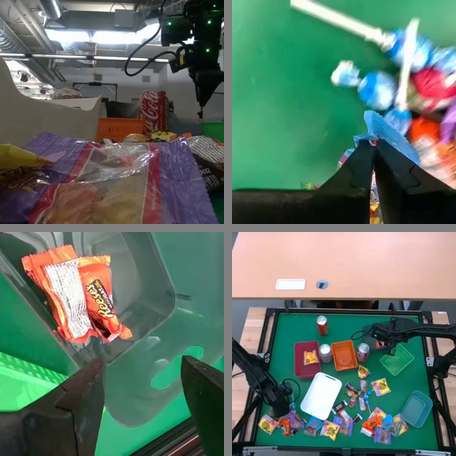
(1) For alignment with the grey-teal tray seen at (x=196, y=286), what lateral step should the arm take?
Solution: Right: 6.2 centimetres
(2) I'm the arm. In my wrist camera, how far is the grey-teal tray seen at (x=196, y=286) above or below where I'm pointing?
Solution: Up: 2.4 centimetres
